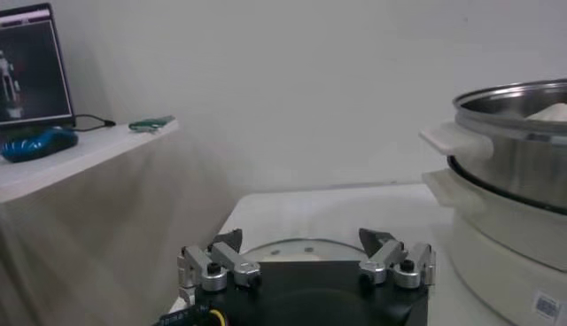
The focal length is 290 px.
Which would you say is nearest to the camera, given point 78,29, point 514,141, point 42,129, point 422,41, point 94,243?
point 514,141

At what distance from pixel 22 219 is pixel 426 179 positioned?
3.591 ft

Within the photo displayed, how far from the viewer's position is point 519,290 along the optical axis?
0.276m

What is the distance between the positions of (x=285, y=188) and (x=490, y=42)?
1.663 ft

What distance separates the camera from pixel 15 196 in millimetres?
289

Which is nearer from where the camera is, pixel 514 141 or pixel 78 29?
pixel 514 141

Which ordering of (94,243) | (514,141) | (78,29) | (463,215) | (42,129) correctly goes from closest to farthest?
1. (514,141)
2. (463,215)
3. (42,129)
4. (78,29)
5. (94,243)

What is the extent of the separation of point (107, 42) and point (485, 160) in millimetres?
760

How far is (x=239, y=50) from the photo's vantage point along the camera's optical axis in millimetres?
619

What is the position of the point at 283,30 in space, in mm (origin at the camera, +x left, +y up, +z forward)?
(5, 275, 592)

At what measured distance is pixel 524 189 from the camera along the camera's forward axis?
250 millimetres

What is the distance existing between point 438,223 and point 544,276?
23.9cm

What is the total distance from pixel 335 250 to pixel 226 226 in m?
0.229

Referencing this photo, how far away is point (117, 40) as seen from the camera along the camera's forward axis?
0.651 meters

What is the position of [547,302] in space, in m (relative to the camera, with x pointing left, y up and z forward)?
(-0.233, -0.122, 0.257)

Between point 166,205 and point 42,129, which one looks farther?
point 166,205

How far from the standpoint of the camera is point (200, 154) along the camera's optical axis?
711 millimetres

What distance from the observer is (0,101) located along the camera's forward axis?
654 millimetres

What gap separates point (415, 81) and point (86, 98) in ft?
2.506

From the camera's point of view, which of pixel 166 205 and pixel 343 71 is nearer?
pixel 343 71

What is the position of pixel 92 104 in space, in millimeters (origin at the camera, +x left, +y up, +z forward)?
(478, 150, 711)

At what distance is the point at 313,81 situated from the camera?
616 millimetres

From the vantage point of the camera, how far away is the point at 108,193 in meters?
0.787
